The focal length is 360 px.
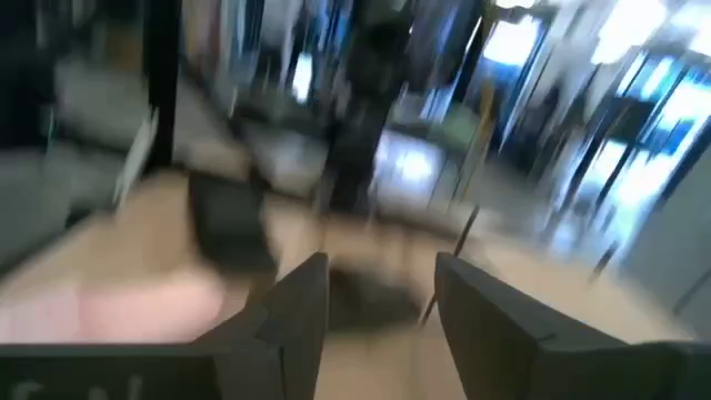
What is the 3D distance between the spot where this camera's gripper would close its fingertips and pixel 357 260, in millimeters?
480

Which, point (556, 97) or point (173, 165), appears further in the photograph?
point (556, 97)

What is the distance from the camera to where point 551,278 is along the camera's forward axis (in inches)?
27.26

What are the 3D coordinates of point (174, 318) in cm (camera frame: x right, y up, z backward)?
(-17.6, -11.6, -35.5)

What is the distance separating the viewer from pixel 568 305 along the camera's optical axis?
62.2 centimetres

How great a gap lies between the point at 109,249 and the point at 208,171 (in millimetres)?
260

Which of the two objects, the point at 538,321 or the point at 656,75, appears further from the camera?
the point at 656,75

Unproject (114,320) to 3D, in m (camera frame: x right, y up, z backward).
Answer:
(-0.223, -0.111, -0.334)

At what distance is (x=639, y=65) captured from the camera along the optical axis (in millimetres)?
2468

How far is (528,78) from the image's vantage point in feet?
8.53

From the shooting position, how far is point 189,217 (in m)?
0.57

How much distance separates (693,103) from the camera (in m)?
2.46

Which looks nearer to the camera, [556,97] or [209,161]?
[209,161]

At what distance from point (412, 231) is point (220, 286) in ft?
1.30

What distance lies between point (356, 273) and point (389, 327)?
10.3cm

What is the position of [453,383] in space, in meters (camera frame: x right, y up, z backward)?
(0.117, -0.209, -0.410)

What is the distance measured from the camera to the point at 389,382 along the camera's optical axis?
0.39 m

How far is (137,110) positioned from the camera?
65.6cm

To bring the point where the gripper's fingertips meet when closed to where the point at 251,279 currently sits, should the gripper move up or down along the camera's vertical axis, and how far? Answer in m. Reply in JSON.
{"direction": "down", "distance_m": 0.085}

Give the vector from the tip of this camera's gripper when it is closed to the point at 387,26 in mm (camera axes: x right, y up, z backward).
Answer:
(31, 227, -315)

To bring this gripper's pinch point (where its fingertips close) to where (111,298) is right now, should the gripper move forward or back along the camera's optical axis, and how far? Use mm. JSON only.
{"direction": "forward", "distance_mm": 242}

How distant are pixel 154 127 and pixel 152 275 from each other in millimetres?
314

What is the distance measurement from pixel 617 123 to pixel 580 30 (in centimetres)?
72.3

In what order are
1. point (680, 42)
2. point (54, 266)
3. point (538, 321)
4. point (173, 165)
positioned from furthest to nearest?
1. point (680, 42)
2. point (173, 165)
3. point (54, 266)
4. point (538, 321)

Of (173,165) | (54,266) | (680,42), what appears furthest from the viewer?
(680,42)

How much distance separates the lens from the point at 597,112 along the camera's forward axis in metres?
2.60

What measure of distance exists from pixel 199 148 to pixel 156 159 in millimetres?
113
